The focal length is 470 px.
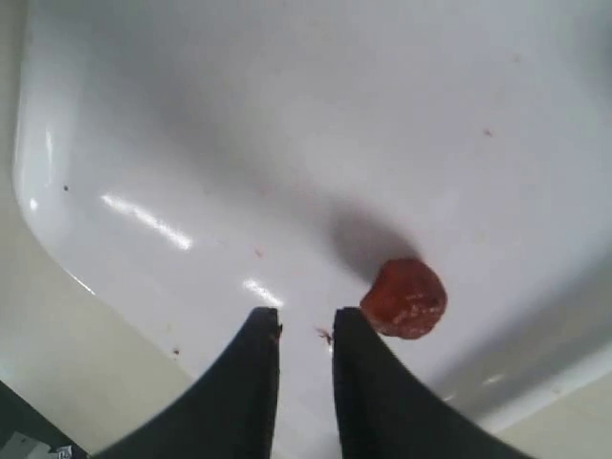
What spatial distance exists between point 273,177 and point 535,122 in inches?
2.83

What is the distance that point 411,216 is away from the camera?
12.8cm

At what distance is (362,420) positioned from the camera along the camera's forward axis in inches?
3.05

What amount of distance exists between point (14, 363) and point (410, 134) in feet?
0.993

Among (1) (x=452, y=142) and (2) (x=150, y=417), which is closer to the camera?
(1) (x=452, y=142)

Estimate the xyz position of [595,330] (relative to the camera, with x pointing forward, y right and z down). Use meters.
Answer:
(0.116, 0.071, 0.029)

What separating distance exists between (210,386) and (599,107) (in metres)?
0.093

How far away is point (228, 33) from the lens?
12.9 cm

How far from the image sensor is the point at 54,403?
0.984ft

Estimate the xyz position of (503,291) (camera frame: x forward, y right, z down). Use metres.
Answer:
(0.126, 0.053, 0.021)

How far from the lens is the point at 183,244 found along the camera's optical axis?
0.578 feet

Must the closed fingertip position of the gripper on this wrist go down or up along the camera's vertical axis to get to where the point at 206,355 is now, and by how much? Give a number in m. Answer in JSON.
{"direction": "down", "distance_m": 0.029}

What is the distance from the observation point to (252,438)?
0.072 metres

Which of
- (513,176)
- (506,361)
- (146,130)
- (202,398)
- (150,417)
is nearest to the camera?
(202,398)

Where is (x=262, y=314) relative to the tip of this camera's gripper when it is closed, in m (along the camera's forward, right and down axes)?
(-0.009, -0.009, -0.008)

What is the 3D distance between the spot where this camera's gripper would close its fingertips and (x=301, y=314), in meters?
0.045

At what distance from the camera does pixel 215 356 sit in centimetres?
19.9

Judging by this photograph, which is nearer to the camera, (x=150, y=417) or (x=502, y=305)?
(x=502, y=305)

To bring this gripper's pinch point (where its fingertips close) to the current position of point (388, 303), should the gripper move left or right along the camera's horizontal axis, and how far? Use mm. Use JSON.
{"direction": "right", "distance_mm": 23}

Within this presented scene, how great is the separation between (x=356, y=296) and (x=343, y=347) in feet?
0.174

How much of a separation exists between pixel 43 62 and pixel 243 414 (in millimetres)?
144

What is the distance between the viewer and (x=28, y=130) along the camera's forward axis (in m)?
0.180

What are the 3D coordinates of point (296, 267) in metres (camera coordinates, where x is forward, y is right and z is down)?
(0.156, -0.003, 0.019)

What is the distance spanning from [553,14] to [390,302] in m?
0.075

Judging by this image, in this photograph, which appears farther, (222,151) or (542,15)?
(222,151)

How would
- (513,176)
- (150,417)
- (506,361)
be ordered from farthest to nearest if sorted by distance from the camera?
(150,417) → (506,361) → (513,176)

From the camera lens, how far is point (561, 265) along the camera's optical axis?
11.6cm
